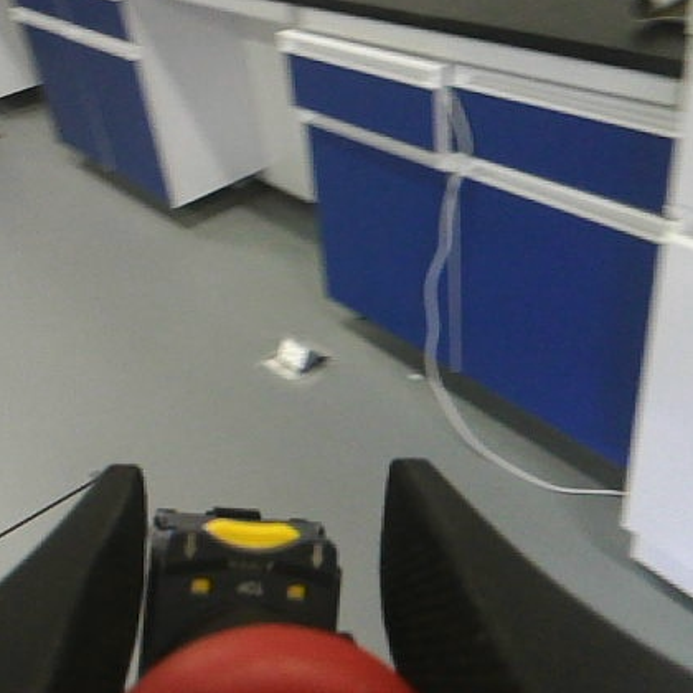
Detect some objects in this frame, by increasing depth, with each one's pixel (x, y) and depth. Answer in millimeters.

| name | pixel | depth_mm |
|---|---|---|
| blue cabinet | [629, 165] | 1049 |
| white cable | [461, 129] | 1253 |
| blue cabinet | [555, 302] | 1277 |
| blue cabinet | [405, 108] | 1318 |
| blue cabinet | [378, 212] | 1530 |

